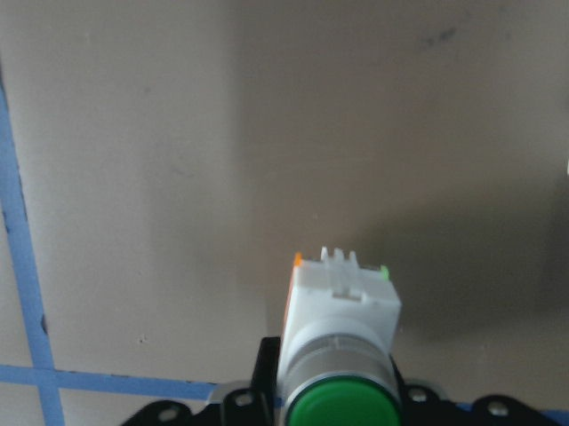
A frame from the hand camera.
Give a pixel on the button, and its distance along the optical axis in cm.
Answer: (340, 306), 12 cm
